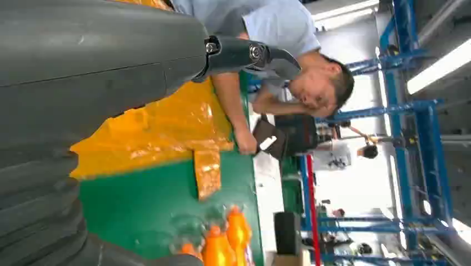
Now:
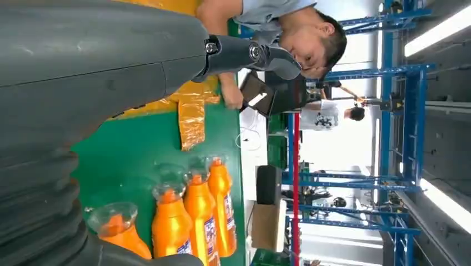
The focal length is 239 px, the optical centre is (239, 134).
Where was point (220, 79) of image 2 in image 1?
[233, 125]
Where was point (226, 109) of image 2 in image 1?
[240, 155]
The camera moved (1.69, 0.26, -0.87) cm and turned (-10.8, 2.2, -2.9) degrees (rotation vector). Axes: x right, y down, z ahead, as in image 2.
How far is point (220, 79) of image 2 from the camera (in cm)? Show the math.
Match in image 1: (233, 125)
Lens distortion: small
Without the rotation = (233, 125) rotated by (10.8, -2.2, 2.9) degrees = (225, 78)
Disparity in x = 225 - 220 = 5 px, too small to triangulate
Estimated depth: about 75.9 cm
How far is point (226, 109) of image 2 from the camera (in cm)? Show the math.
Match in image 1: (240, 155)
Lens distortion: small
Without the rotation = (240, 155) rotated by (10.8, -2.2, 2.9) degrees = (231, 110)
Disparity in x = 231 - 226 = 5 px, too small to triangulate
Estimated depth: about 81.8 cm
